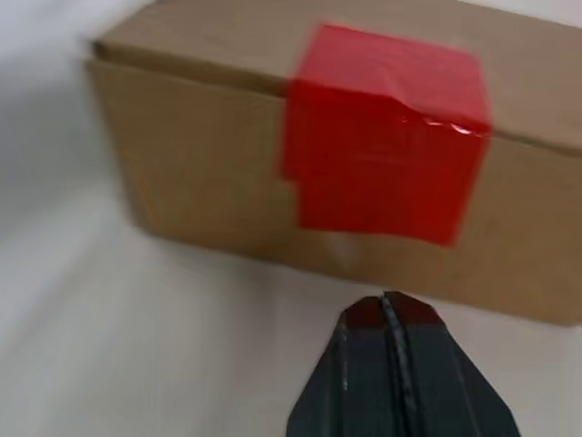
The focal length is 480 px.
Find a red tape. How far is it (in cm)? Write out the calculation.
Position in the image: (382, 133)
Opposite edges: (284, 120), (486, 153)
Apparent span = sqrt((486 - 284)^2 + (153 - 120)^2) = 205 px
Actual span: about 4.7 cm
Depth = focal length * actual span / apparent span = 480 * 4.7 / 205 = 11.0 cm
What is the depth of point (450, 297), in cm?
14.2
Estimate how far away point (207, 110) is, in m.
0.11
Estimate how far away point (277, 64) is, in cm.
10.9
